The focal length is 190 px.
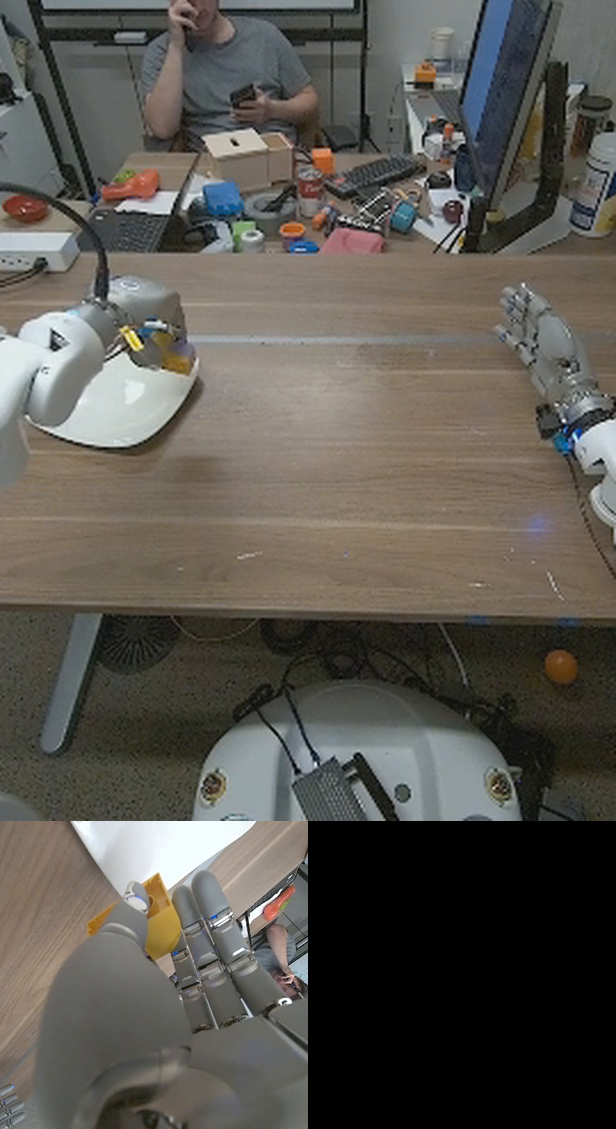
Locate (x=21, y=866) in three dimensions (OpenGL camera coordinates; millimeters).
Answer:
(-119, 89, -175)

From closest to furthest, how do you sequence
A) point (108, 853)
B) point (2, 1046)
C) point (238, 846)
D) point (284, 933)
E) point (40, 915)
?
point (108, 853), point (40, 915), point (238, 846), point (2, 1046), point (284, 933)

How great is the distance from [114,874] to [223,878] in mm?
230

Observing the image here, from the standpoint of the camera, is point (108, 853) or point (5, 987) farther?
point (5, 987)

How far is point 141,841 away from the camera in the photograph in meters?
0.199

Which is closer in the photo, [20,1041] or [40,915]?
[40,915]

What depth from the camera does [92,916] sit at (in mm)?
260

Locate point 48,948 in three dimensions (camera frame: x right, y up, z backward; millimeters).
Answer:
(-145, 32, -262)

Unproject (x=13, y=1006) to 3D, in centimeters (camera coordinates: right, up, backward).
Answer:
(-23.4, -4.8, -31.5)

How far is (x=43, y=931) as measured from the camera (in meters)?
0.237

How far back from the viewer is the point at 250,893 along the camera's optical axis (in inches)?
17.85

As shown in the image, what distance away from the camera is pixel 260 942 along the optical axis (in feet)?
4.551

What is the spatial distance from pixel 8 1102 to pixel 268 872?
2.392ft

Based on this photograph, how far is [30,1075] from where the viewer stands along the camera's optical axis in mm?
639

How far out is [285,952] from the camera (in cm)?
121.2

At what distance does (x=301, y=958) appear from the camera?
1693 mm

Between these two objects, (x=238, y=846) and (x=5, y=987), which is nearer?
(x=5, y=987)

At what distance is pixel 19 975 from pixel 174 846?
0.848 ft

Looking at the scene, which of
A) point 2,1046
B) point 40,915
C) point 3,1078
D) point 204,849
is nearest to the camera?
point 40,915

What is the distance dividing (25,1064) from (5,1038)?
21.9 centimetres

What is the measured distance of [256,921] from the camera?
101.4 cm

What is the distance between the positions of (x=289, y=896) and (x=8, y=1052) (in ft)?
3.759

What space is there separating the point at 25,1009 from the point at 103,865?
0.922ft
